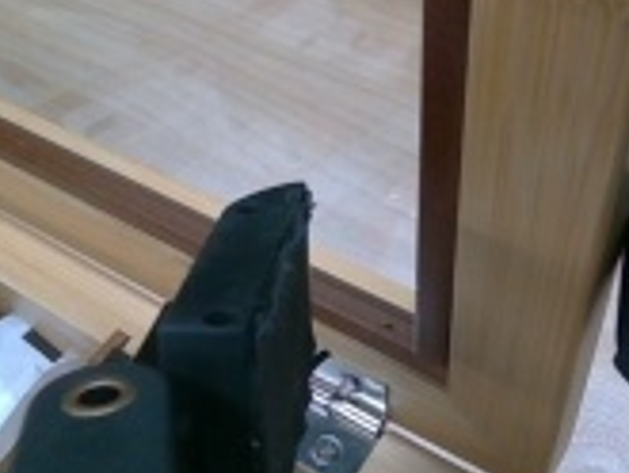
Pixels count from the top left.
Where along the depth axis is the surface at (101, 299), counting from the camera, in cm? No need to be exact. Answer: approx. 17 cm
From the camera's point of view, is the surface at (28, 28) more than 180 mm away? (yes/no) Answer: yes
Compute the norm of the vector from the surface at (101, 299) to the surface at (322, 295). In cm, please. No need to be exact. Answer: approx. 5 cm
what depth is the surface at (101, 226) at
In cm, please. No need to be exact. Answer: approx. 16 cm
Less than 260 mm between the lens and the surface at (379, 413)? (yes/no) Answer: yes
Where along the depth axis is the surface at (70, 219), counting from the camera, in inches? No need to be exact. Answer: approx. 7 in
